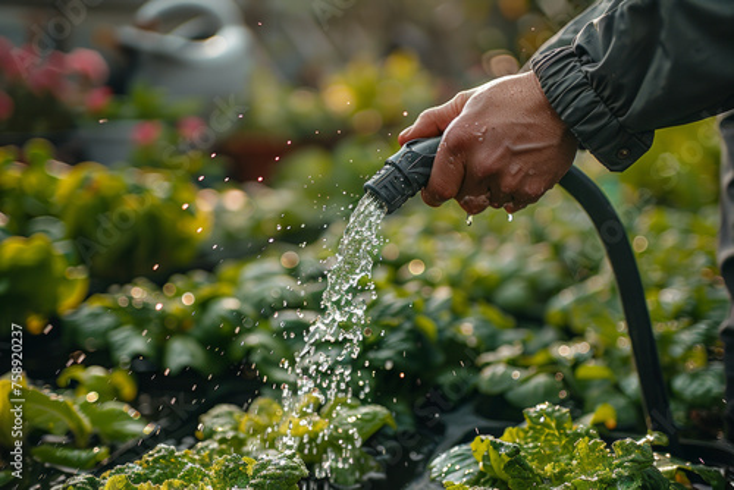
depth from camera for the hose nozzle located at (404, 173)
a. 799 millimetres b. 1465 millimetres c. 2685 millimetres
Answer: a. 799 millimetres
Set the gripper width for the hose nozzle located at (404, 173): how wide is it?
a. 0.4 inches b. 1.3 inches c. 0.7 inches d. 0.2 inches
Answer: b. 1.3 inches
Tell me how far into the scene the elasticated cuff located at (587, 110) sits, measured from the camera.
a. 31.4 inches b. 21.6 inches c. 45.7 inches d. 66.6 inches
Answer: a. 31.4 inches
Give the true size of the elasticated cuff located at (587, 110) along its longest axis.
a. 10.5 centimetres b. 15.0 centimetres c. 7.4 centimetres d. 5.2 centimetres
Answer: a. 10.5 centimetres
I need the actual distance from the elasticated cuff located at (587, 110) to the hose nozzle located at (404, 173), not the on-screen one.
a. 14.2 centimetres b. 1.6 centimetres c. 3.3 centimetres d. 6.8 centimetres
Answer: a. 14.2 centimetres
